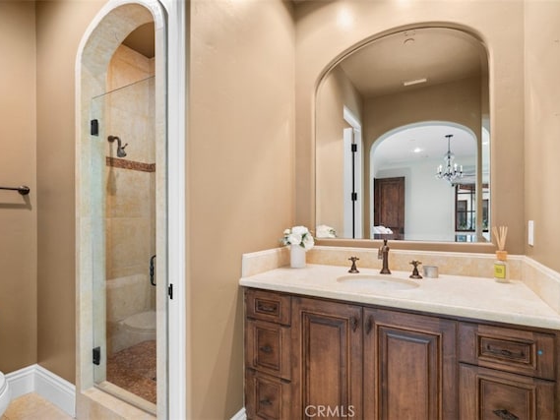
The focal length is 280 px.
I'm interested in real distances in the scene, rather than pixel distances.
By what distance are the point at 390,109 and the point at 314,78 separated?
0.60m

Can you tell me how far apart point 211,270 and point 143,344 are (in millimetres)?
1177

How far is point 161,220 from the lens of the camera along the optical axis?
1363 mm

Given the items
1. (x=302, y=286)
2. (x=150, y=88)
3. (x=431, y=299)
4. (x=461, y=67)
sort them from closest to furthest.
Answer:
1. (x=431, y=299)
2. (x=302, y=286)
3. (x=461, y=67)
4. (x=150, y=88)

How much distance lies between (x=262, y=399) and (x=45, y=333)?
1619mm

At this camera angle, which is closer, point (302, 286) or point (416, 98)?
point (302, 286)

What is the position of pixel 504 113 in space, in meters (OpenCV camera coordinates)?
(1.23, -0.53, 1.51)

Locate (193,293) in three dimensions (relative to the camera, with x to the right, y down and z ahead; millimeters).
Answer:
(-403, 391, 1344)

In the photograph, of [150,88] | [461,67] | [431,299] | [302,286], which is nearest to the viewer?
[431,299]

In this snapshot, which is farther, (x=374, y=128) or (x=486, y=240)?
(x=374, y=128)

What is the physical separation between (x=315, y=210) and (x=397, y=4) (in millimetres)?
1435

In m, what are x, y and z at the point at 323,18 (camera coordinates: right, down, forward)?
(0.32, -1.40, 2.06)

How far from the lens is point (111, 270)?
82.4 inches

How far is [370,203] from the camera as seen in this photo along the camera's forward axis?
6.48 feet

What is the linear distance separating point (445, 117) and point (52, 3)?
2.75 metres

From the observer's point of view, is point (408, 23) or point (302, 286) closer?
point (302, 286)

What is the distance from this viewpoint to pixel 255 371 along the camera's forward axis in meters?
1.56

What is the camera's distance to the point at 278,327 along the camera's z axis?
4.86ft

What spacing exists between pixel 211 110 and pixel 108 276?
142 centimetres

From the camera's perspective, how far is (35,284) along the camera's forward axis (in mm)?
2103

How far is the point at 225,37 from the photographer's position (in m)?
1.55

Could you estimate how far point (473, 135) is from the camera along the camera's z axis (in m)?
1.63

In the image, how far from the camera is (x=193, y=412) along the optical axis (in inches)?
52.5
